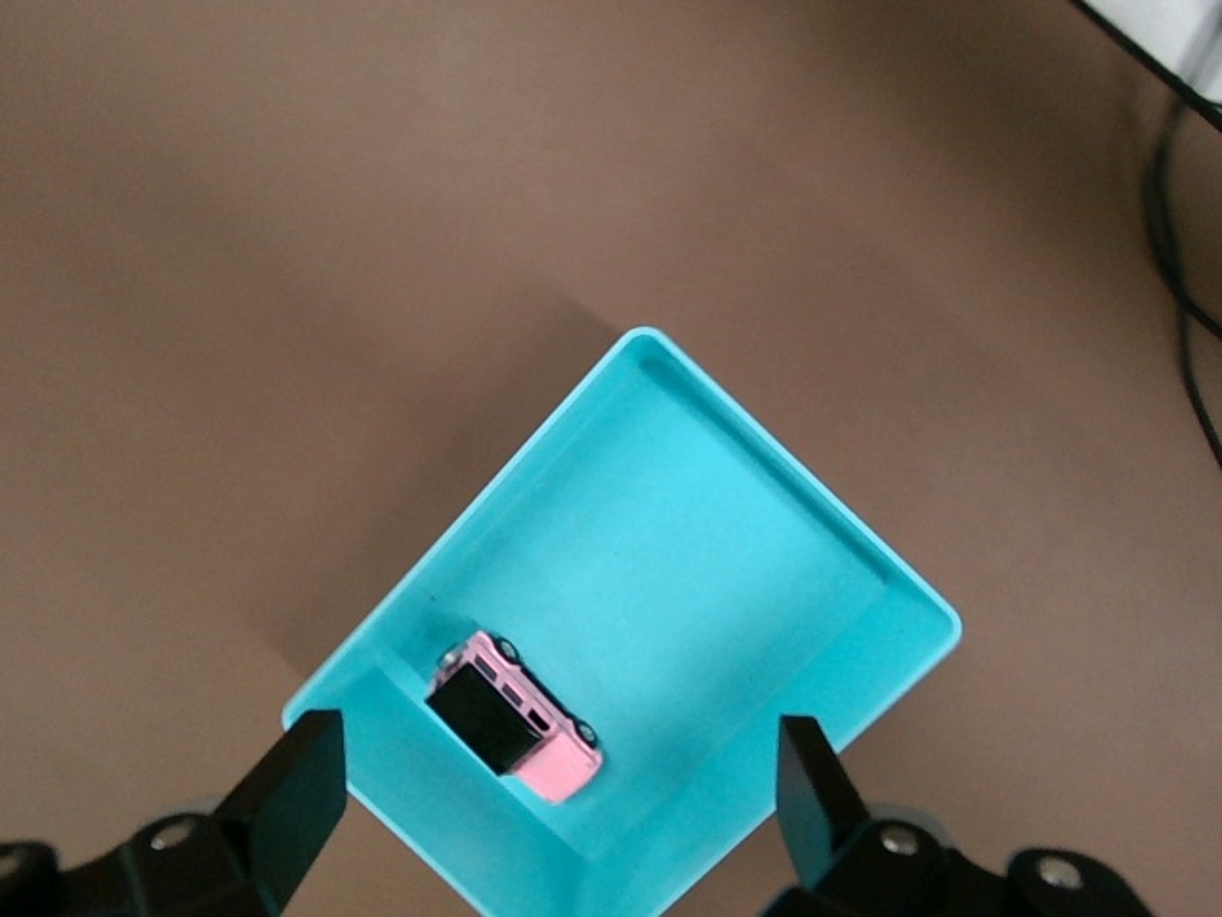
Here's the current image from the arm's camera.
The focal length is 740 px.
Query: Does a 9 cm opening suffice to grasp the pink jeep toy across its width? Return a boolean.
Result: true
Query: Please compute the straight-line distance between the pink jeep toy at [499, 707] and the turquoise bin at [680, 581]. (in centimeters)
Result: around 14.3 cm
Query: What's the depth of the pink jeep toy in this frame, in centimeters?
Result: around 46.9 cm
Query: Length of the pink jeep toy, in centimeters?
Result: around 12.7 cm
